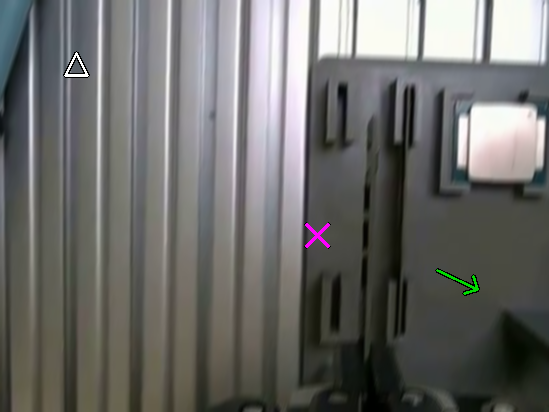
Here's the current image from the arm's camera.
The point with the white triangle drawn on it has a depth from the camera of 31.4cm.
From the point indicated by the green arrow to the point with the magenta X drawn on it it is 9.9cm.
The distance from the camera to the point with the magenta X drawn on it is 30.3cm.
